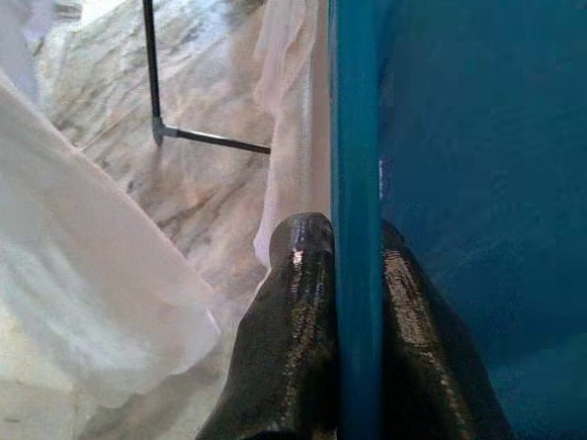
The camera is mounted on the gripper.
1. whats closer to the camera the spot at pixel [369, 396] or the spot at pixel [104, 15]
spot at pixel [369, 396]
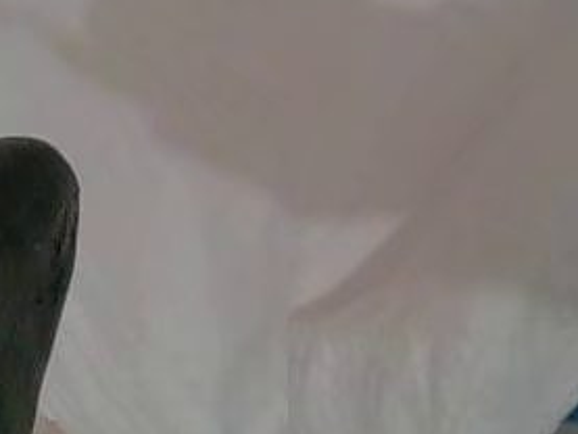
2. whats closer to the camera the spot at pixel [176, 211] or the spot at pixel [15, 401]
spot at pixel [15, 401]
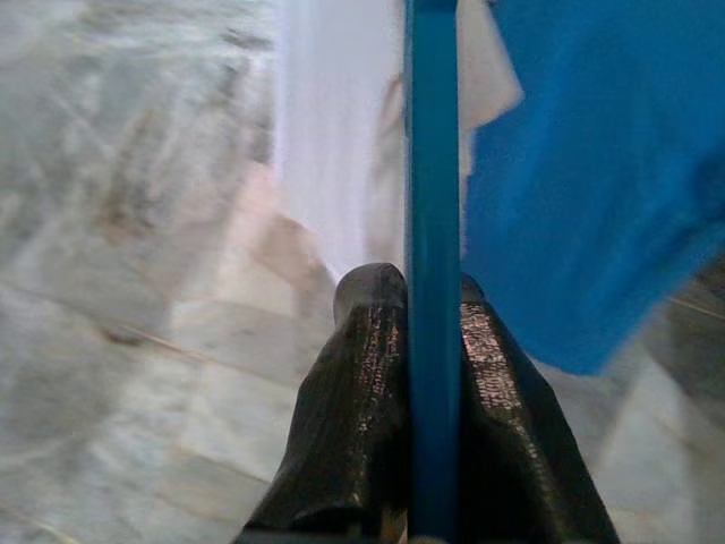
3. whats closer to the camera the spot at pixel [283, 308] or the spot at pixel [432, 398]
spot at pixel [432, 398]
